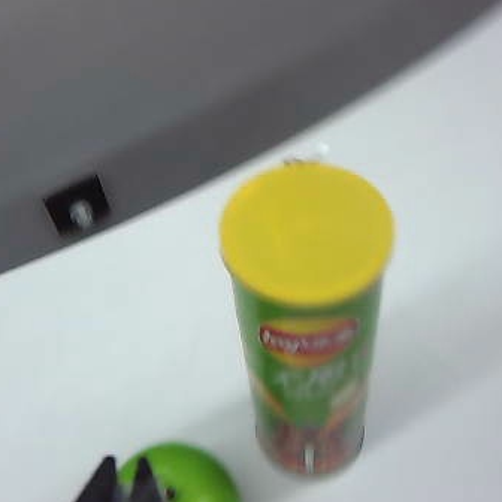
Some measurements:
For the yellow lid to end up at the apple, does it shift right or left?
left
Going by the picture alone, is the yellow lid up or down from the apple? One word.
up
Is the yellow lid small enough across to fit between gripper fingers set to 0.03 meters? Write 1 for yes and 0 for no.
0
